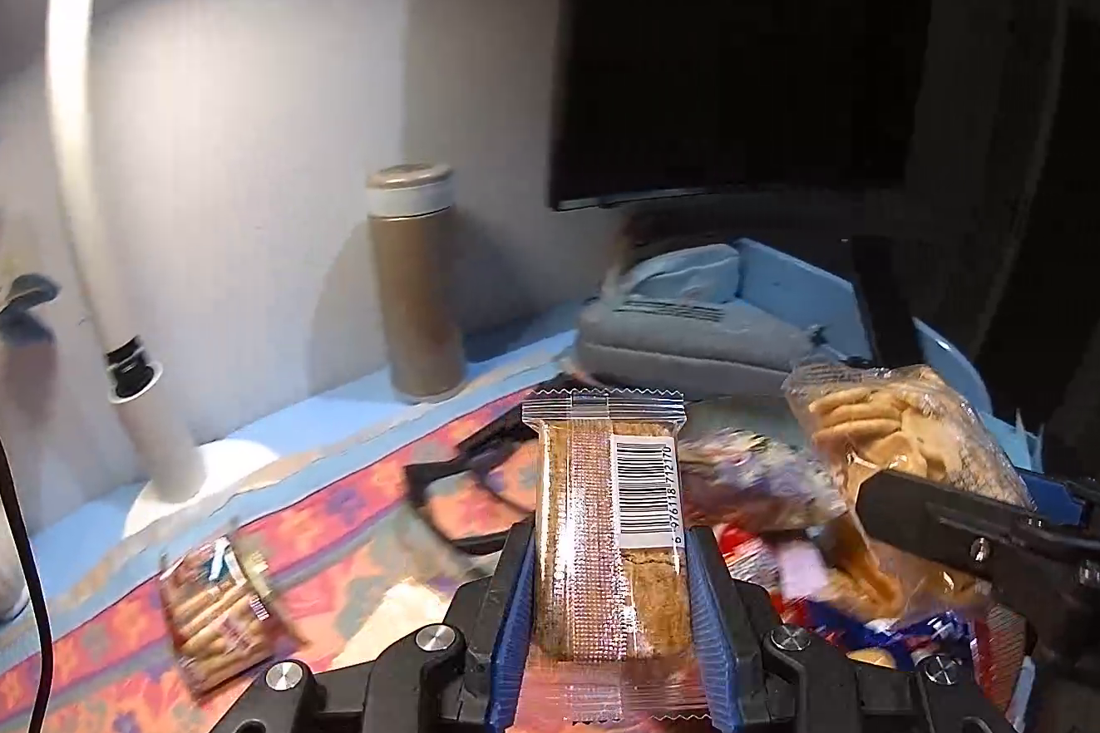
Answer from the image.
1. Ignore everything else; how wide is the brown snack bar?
approx. 34 millimetres
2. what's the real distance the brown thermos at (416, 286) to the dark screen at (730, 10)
approx. 394 millimetres
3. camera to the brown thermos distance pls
approx. 373 millimetres
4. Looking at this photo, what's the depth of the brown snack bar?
approx. 112 millimetres
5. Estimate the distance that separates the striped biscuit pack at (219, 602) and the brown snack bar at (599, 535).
approx. 250 millimetres
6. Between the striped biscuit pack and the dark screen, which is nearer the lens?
the striped biscuit pack
